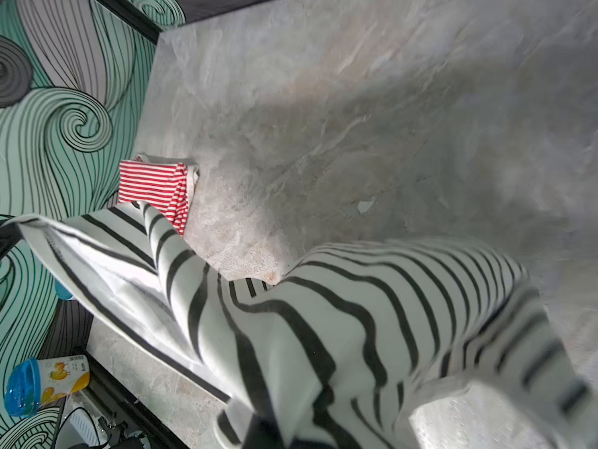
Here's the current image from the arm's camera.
Say how far point (x=243, y=25) is from point (x=269, y=429). Give it in m. Just the number.
=> 0.584
At what distance from the camera does point (x=227, y=109) appear (m)? Just the number.
=> 0.479
Next: point (x=596, y=244) or point (x=70, y=312), which is closer to the camera?
=> point (x=596, y=244)
Is point (x=269, y=429) farther from the camera than point (x=243, y=25), or is it the other way around?
=> point (x=243, y=25)
Depth to point (x=212, y=22), please. Give it in m. Just the number.
=> 0.529
